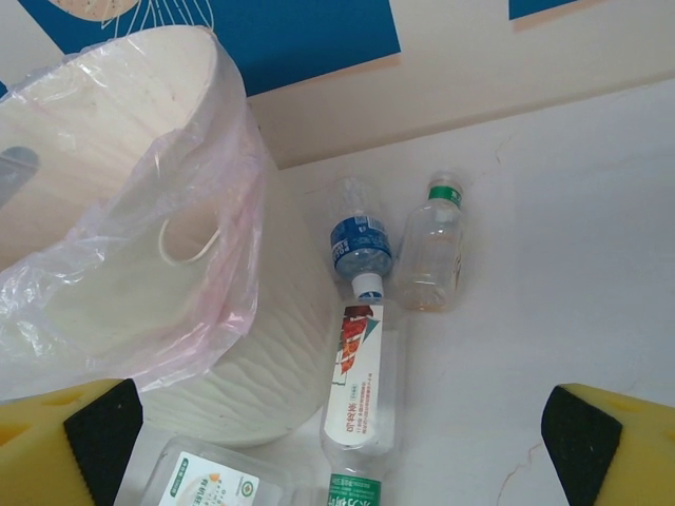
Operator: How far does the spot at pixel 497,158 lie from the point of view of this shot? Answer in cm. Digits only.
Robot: 51.8
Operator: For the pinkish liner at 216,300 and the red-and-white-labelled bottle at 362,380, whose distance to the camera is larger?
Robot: red-and-white-labelled bottle
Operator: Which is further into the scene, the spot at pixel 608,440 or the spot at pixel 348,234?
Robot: spot at pixel 348,234
